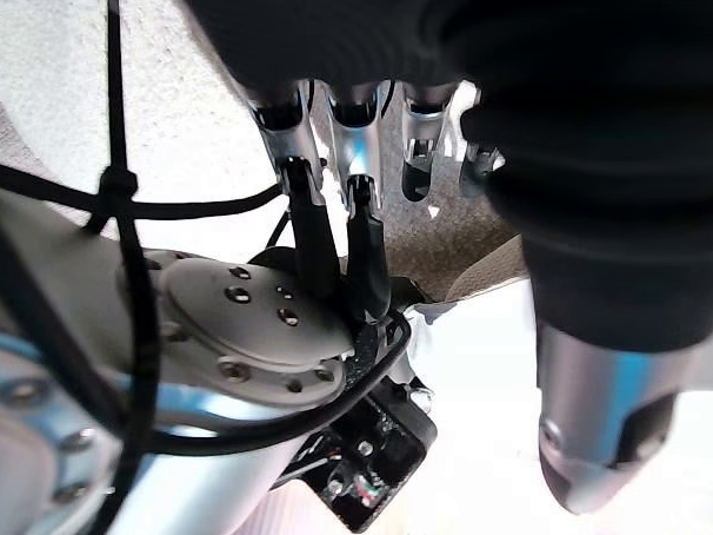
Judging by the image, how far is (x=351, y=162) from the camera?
151 millimetres

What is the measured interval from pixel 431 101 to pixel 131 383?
123mm

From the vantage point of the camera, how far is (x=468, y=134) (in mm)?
66

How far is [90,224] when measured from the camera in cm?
9.1

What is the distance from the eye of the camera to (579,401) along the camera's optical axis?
7.6cm

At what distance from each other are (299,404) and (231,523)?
30mm

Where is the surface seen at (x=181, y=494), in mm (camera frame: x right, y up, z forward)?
(-34, -44, 71)

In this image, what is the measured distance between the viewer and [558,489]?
9.3cm

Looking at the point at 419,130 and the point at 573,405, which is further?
the point at 419,130

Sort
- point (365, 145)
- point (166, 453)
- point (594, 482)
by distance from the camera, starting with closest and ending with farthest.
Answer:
point (166, 453), point (594, 482), point (365, 145)

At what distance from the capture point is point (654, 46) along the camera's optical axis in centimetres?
4.2

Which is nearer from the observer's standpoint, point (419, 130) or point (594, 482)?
point (594, 482)

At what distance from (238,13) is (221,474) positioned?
8.4 centimetres

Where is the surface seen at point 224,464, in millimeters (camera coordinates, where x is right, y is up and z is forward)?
(-27, -40, 73)

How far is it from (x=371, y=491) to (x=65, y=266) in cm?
15.0

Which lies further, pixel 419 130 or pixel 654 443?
pixel 419 130

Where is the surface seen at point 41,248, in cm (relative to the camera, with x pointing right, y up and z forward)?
(-5.4, 0.3, 6.5)

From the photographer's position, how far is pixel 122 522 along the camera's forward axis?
0.221 feet

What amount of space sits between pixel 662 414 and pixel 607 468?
1.9 cm

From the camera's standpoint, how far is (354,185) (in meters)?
0.156

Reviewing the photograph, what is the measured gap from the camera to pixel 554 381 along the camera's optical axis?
0.078 meters

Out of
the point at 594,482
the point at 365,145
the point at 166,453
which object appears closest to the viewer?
the point at 166,453

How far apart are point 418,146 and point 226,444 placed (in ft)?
0.444
